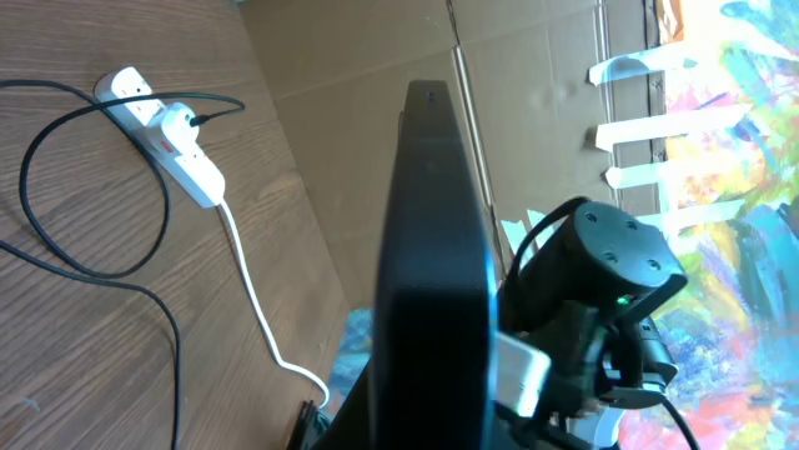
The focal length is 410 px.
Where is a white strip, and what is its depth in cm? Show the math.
Position in the image: (683, 123)
Edge pixels: (596, 139), (749, 109)
Size in the image = √((749 - 596)² + (139 - 109)²) = 156 px
Physical size ≈ 33.8 cm
Distance from the camera = focal length · physical size / size in the image = 410 · 33.8 / 156 = 88.8 cm
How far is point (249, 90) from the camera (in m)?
0.831
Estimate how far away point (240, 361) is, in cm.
59.6
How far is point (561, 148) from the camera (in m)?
0.959
